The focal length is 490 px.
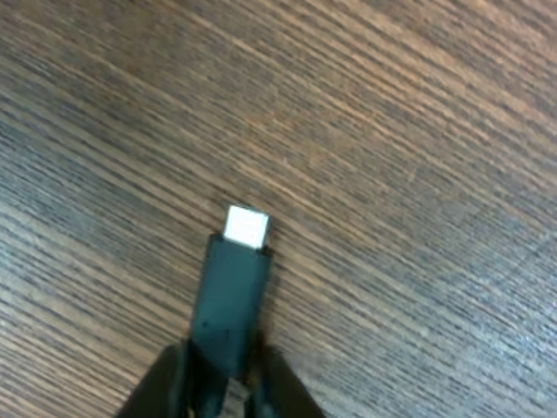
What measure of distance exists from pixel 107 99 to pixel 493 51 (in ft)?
0.229

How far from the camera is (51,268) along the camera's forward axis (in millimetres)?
92

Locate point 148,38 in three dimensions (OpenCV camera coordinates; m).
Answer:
(-0.023, -0.031, 0.084)

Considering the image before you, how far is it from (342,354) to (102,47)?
74 millimetres

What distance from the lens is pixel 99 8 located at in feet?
0.272

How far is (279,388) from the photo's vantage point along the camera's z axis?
0.075 m

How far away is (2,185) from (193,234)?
0.126 ft

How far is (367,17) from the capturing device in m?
0.086

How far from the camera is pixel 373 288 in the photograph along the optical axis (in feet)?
0.316

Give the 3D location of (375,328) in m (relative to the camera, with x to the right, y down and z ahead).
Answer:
(0.018, 0.023, 0.098)

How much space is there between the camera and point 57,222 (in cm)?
9.0

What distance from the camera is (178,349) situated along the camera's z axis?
89 mm

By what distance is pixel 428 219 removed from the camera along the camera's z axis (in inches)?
3.72

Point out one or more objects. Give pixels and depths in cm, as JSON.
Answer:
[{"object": "charger plug", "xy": [234, 295], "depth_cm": 9.0}]

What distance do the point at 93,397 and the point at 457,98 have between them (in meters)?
0.092
